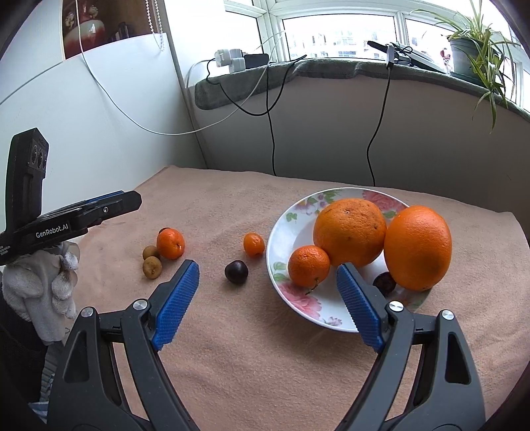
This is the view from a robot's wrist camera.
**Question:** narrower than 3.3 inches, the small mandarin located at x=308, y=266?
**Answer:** Yes.

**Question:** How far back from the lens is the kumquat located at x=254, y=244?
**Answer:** Its depth is about 9 inches.

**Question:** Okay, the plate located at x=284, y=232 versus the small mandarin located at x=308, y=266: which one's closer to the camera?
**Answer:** The small mandarin is closer.

